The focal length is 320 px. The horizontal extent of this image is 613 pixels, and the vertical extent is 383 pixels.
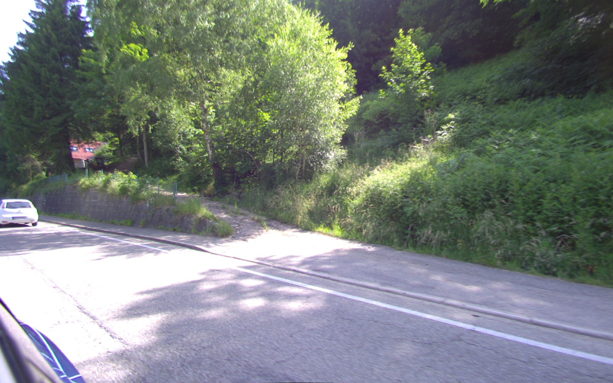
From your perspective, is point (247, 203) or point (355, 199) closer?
point (355, 199)

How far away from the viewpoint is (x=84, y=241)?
10818 mm

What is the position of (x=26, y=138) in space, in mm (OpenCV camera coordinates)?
(-25707, -4754, 29693)

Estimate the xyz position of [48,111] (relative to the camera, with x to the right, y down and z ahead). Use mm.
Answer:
(-24381, -7374, 30651)

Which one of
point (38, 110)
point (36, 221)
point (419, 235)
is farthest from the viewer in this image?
point (38, 110)

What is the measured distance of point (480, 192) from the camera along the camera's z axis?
7571 millimetres

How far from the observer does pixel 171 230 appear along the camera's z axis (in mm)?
12962

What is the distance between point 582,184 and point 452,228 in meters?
2.63

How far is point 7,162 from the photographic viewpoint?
198 feet

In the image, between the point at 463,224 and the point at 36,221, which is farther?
the point at 36,221

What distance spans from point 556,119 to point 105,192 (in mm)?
22093

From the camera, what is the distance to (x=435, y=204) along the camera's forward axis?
356 inches

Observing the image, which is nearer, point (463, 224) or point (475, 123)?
point (463, 224)

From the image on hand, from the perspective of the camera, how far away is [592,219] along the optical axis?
5732mm

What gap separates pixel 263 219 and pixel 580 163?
31.0ft

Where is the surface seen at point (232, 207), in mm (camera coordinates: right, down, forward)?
(-3189, 773, 14688)

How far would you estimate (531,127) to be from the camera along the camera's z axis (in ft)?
34.3

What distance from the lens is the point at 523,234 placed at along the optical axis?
260 inches

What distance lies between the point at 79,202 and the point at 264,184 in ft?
47.5

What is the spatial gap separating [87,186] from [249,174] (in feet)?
38.3

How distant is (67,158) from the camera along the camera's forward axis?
3480 centimetres

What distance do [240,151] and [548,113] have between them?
14245 millimetres

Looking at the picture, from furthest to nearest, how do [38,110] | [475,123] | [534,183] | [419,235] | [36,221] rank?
[38,110]
[36,221]
[475,123]
[419,235]
[534,183]
